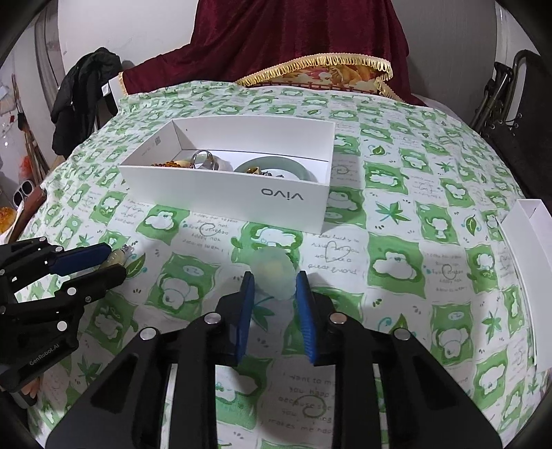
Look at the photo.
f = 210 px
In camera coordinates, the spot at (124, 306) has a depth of 116 millimetres.
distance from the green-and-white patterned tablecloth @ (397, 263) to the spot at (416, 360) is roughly 88 millimetres
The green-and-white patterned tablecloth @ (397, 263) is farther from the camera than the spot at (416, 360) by 77 millimetres.
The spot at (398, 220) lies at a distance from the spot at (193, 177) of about 160 millimetres.
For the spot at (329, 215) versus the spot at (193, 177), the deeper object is the spot at (329, 215).
